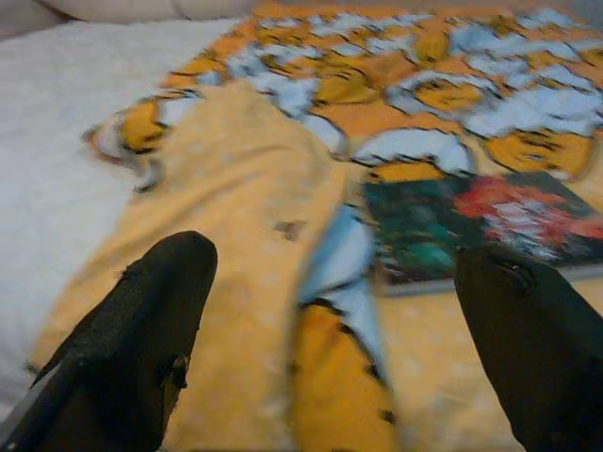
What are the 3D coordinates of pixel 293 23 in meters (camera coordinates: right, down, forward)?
(-0.034, -0.565, 1.048)

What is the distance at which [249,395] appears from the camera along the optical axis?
0.240 m

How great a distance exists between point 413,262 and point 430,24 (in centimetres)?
86.6

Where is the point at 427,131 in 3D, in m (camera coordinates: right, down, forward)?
(0.160, -0.128, 0.505)

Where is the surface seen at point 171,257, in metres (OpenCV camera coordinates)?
(-0.029, 0.006, 0.082)

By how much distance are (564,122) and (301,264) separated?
1.456 feet

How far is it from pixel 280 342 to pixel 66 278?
0.242 metres

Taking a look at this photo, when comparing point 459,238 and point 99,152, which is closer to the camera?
point 459,238

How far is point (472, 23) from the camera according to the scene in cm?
84.8

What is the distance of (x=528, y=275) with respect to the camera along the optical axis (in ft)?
0.249

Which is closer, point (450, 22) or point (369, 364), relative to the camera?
point (369, 364)

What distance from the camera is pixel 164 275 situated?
0.244 feet

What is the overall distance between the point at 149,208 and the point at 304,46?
2.127 feet

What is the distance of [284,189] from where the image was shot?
0.340 meters

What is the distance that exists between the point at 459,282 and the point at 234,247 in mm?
216

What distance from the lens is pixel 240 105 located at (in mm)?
426

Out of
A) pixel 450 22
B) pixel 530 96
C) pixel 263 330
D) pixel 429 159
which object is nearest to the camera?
pixel 263 330

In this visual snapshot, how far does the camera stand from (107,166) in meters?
0.509

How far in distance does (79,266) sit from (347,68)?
495 mm

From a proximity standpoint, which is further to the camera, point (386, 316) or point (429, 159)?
point (429, 159)

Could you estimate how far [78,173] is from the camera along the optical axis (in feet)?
1.643

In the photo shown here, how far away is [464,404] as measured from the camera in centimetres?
25.6

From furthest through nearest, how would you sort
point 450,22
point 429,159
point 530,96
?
point 450,22 > point 530,96 > point 429,159
